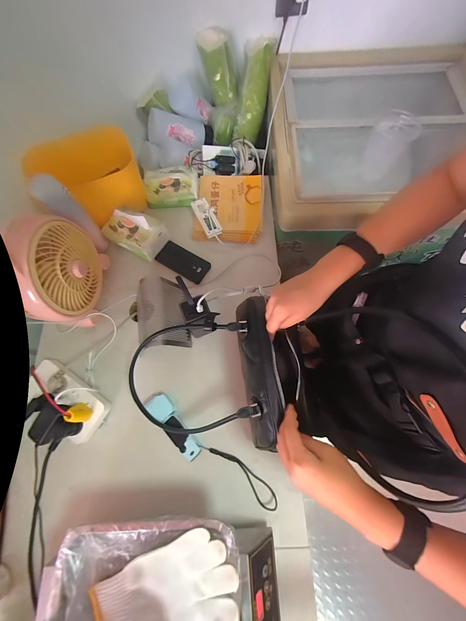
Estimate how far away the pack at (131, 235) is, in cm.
63.1
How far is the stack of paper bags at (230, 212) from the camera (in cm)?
69.9
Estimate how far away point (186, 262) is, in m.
0.640
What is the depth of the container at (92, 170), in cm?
65.5
